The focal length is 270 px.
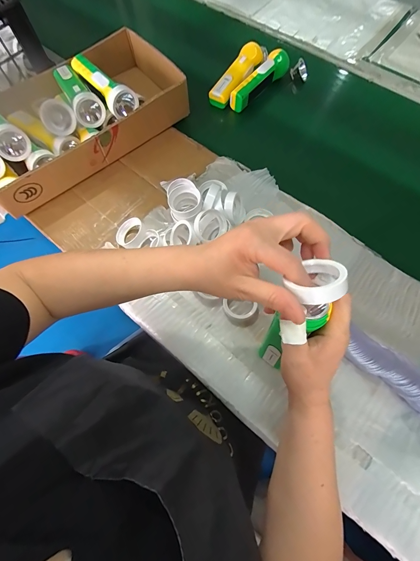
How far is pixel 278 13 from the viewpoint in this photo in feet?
2.324

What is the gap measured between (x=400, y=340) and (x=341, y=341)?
0.692ft

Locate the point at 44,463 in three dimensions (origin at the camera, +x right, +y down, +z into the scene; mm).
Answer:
(-105, 116, 169)

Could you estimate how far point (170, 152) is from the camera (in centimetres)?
54.3

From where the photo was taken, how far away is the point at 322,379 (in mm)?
266

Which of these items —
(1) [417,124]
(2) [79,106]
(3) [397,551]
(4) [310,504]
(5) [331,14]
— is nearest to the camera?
(4) [310,504]

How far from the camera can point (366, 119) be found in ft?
2.164

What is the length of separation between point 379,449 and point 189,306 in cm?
31.8

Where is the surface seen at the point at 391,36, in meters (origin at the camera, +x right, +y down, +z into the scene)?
(0.452, -0.608, 0.665)

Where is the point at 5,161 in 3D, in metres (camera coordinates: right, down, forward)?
(-0.343, -0.200, 0.447)

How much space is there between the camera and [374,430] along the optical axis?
1.163ft

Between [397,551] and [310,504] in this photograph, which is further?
[397,551]

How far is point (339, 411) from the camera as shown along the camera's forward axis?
0.366 meters

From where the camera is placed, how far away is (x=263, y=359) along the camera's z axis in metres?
0.388

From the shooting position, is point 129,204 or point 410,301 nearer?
point 410,301

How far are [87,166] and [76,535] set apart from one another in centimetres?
51.9

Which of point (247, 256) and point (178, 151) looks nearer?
point (247, 256)

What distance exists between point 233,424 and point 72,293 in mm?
319

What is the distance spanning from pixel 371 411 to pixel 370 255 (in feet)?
0.794

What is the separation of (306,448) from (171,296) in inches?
10.45

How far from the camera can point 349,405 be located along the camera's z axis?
1.205ft

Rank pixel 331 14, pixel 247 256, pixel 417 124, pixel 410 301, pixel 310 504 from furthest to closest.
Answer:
pixel 331 14
pixel 417 124
pixel 410 301
pixel 310 504
pixel 247 256

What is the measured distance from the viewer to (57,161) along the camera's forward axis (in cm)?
44.9
